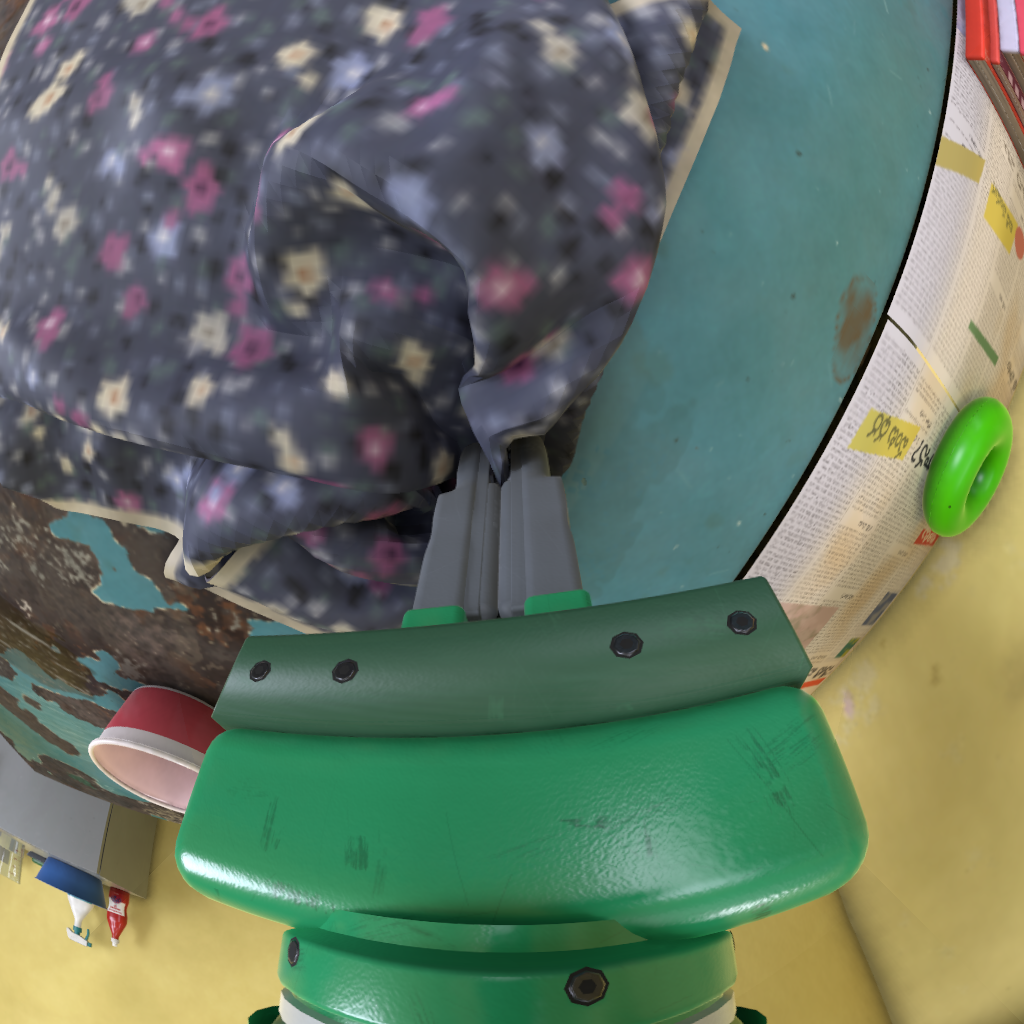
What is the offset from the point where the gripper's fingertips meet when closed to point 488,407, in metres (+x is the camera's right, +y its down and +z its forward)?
(-0.005, -0.015, -0.037)

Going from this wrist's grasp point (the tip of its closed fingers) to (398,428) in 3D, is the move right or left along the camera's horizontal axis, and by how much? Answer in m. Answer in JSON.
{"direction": "left", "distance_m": 0.030}

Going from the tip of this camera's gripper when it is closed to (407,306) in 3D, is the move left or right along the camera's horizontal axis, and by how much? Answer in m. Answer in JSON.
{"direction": "left", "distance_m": 0.025}

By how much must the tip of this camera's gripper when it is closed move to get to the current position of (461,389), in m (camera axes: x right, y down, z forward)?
(-0.013, -0.021, -0.032)

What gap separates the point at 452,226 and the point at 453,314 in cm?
3.4

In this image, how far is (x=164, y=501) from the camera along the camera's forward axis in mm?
134

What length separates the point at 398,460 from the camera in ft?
0.40

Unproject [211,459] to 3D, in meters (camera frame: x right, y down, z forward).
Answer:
(-0.088, -0.015, 0.110)

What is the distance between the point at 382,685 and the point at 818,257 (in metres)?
0.20

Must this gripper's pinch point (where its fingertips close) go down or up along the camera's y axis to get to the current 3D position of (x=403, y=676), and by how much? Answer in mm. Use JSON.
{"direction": "down", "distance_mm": 37}

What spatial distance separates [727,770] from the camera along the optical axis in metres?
0.04

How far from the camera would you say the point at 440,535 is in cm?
10.6

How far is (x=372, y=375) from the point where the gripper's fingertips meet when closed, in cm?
6.0

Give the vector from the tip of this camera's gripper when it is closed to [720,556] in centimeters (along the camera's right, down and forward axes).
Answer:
(10.7, 3.6, 5.7)

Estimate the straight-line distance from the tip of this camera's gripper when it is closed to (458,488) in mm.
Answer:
34

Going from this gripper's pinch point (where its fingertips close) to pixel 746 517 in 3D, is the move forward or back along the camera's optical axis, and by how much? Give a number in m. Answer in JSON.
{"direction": "forward", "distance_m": 0.045}

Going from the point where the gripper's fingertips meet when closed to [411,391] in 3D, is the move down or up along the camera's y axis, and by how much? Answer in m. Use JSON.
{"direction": "up", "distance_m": 0.021}

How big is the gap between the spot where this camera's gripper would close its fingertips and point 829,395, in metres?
0.16

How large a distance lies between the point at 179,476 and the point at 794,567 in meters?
0.30

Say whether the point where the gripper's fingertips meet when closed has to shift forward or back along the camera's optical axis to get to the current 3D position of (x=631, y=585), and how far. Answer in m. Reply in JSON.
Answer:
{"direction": "forward", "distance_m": 0.054}
